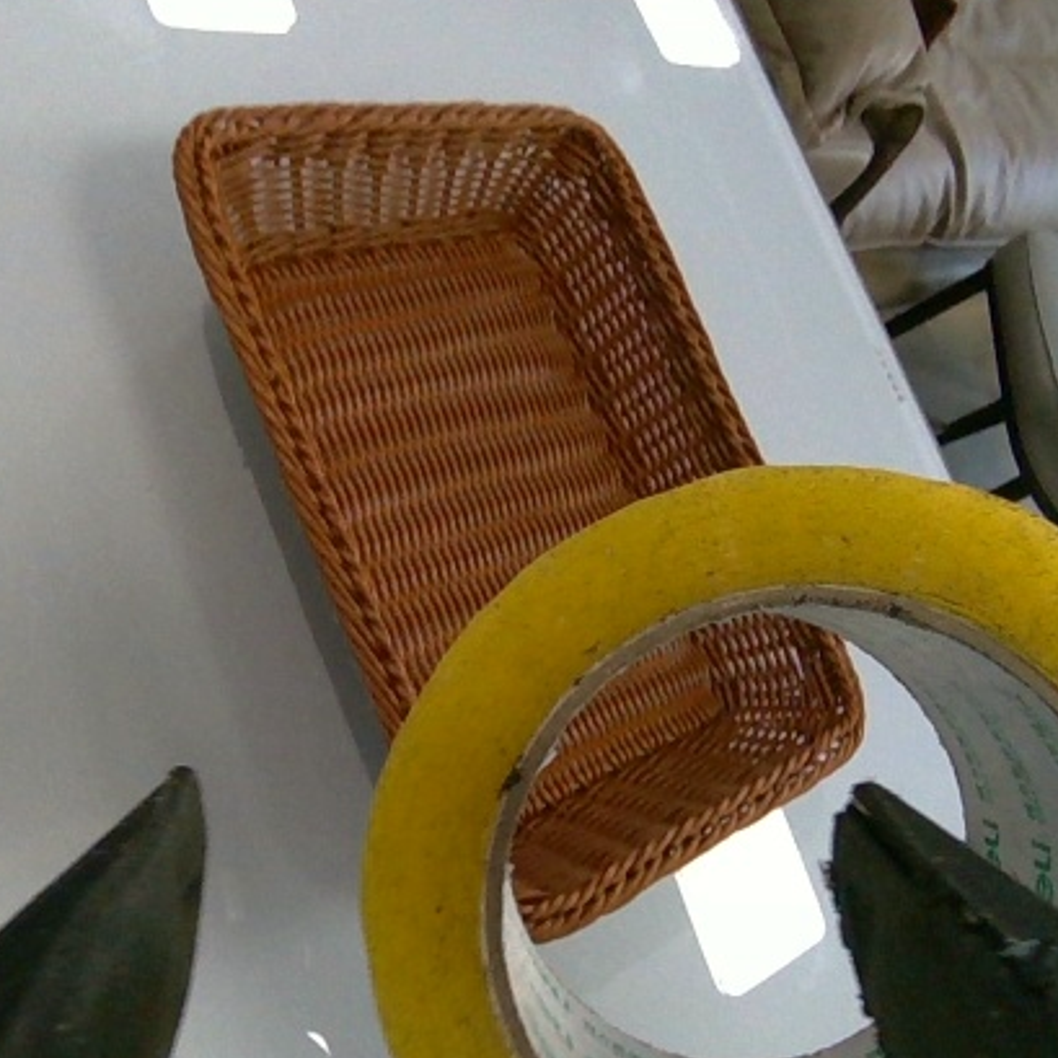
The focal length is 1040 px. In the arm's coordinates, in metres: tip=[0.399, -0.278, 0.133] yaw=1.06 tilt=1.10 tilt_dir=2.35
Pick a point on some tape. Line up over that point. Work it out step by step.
Tape: at (446, 844)
Where the gripper would land: (424, 849)
Error right in the picture: about 0.003 m
Error up in the picture: about 0.001 m
Picture right, in the arm's axes = (cos(yaw), sin(yaw)) = (cos(1.06), sin(1.06)) = (0.489, 0.872)
Picture up, in the arm's axes = (-sin(yaw), cos(yaw)) = (-0.872, 0.489)
Move = error right * picture right + error up * picture up = 0.003 * (0.489, 0.872) + 0.001 * (-0.872, 0.489) = (0.001, 0.003) m
Goal = tip + move = (0.399, -0.278) + (0.001, 0.003) = (0.400, -0.275) m
Distance to move = sqrt(0.001^2 + 0.003^2) = 0.003 m
Lined up to begin with (within 0.02 m)? 0.003 < 0.02, so yes
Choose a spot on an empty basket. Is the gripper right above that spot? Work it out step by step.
Empty basket: at (446, 378)
Where the gripper would land: (424, 849)
Error right in the picture: about 0.137 m
Error up in the picture: about 0.288 m
Picture right, in the arm's axes = (cos(yaw), sin(yaw)) = (cos(1.06), sin(1.06)) = (0.489, 0.872)
Picture up, in the arm's axes = (-sin(yaw), cos(yaw)) = (-0.872, 0.489)
Move = error right * picture right + error up * picture up = 0.137 * (0.489, 0.872) + 0.288 * (-0.872, 0.489) = (-0.184, 0.260) m
Goal = tip + move = (0.399, -0.278) + (-0.184, 0.260) = (0.215, -0.018) m
Distance to move = sqrt((-0.184)^2 + 0.260^2) = 0.319 m
Lined up (within 0.02 m)? 0.319 >= 0.02, so no
